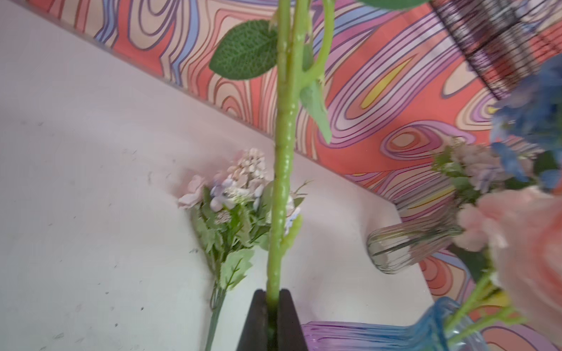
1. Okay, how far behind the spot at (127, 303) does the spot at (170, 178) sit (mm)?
105 millimeters
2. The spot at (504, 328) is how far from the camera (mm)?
627 millimeters
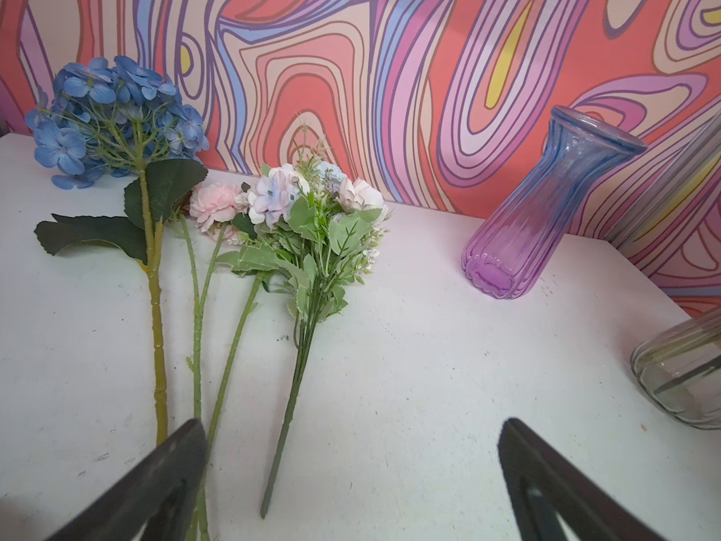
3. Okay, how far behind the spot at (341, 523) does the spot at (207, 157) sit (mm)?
288 millimeters
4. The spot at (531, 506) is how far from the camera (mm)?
82 millimeters
